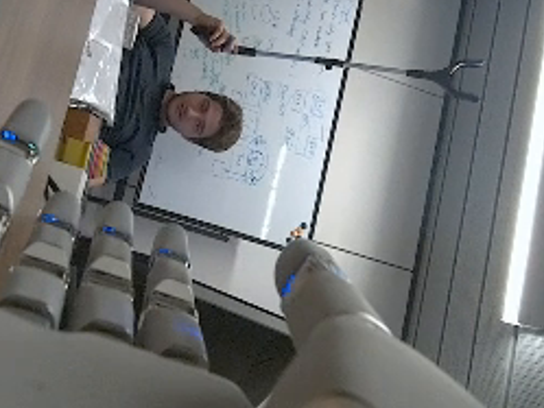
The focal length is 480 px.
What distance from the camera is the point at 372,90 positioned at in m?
2.60

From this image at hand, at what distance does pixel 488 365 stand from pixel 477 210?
2.062 ft

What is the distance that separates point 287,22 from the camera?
2281 mm

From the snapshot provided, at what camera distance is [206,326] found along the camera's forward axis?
793mm

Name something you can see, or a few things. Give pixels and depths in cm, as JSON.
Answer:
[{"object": "person", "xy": [206, 112], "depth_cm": 169.0}]

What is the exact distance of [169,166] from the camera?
6.510 feet

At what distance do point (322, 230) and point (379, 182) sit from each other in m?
0.38

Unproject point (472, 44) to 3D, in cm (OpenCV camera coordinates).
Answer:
(99.1, -74.6, 268.7)

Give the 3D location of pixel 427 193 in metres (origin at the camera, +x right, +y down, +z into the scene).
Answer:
(0.771, -0.047, 2.656)

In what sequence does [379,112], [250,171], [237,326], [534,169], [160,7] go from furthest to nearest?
[379,112], [250,171], [534,169], [160,7], [237,326]

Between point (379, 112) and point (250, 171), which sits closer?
point (250, 171)

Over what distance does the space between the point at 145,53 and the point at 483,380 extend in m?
1.71

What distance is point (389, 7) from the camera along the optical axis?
2.69 m

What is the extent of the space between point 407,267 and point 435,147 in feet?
1.98

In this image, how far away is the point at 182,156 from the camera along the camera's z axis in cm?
200.7

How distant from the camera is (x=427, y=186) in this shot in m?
2.66

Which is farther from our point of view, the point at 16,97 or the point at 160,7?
the point at 160,7

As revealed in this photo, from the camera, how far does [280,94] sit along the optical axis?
7.137 feet
